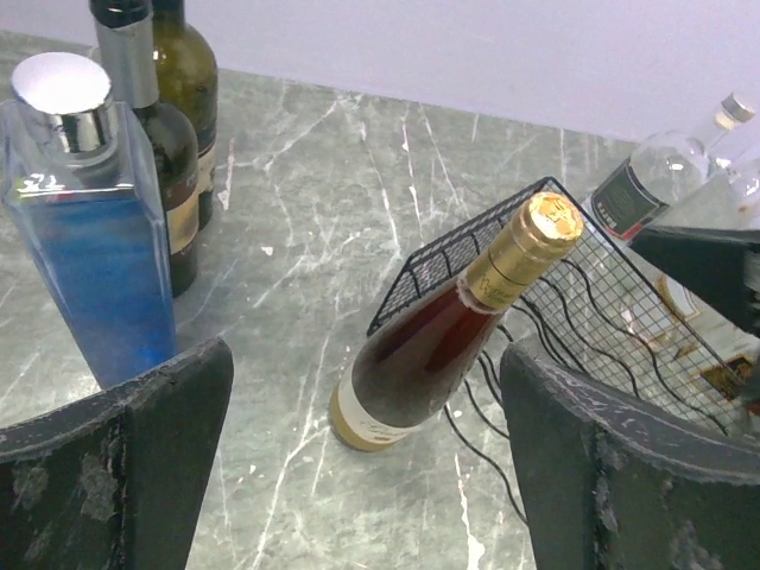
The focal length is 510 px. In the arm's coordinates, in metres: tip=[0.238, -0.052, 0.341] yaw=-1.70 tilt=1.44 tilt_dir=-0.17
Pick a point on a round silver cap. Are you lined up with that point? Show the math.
Round silver cap: pixel (59, 83)
Where the gripper would land if lowered vertically: (255, 508)
Offset right in the image: about -0.116 m
Offset up in the image: about 0.102 m
Image right, in the arm's axes = (cos(yaw), sin(yaw)) = (cos(-1.70), sin(-1.70)) = (-0.129, -0.992)
Image up, in the arm's axes = (-sin(yaw), cos(yaw)) = (0.992, -0.129)
Move = offset right * image right + offset up * image up = -0.116 * (-0.129, -0.992) + 0.102 * (0.992, -0.129) = (0.116, 0.102) m
Target = tip + move = (0.238, -0.052) + (0.116, 0.102) = (0.354, 0.050) m
Length of the move = sqrt(0.116^2 + 0.102^2) = 0.154 m
Lined up (within 0.02 m)? 0.154 >= 0.02, so no
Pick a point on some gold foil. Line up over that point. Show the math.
Gold foil: pixel (536, 240)
Where the gripper would land if lowered vertically: (255, 508)
Offset right in the image: about 0.080 m
Offset up in the image: about 0.070 m
Image right, in the arm's axes = (cos(yaw), sin(yaw)) = (cos(-1.70), sin(-1.70)) = (-0.129, -0.992)
Image up, in the arm's axes = (-sin(yaw), cos(yaw)) = (0.992, -0.129)
Move = offset right * image right + offset up * image up = 0.080 * (-0.129, -0.992) + 0.070 * (0.992, -0.129) = (0.059, -0.088) m
Target = tip + move = (0.238, -0.052) + (0.059, -0.088) = (0.297, -0.140) m
Length of the move = sqrt(0.059^2 + (-0.088)^2) = 0.106 m
Lined up to begin with (within 0.02 m)? 0.106 >= 0.02, so no
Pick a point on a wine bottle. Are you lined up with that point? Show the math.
Wine bottle: pixel (185, 59)
Where the gripper would land if lowered vertically: (255, 508)
Offset right in the image: about -0.105 m
Offset up in the image: about 0.263 m
Image right, in the arm's axes = (cos(yaw), sin(yaw)) = (cos(-1.70), sin(-1.70)) = (-0.129, -0.992)
Image up, in the arm's axes = (-sin(yaw), cos(yaw)) = (0.992, -0.129)
Move = offset right * image right + offset up * image up = -0.105 * (-0.129, -0.992) + 0.263 * (0.992, -0.129) = (0.274, 0.070) m
Target = tip + move = (0.238, -0.052) + (0.274, 0.070) = (0.512, 0.018) m
Length of the move = sqrt(0.274^2 + 0.070^2) = 0.283 m
Lined up (within 0.02 m)? 0.283 >= 0.02, so no
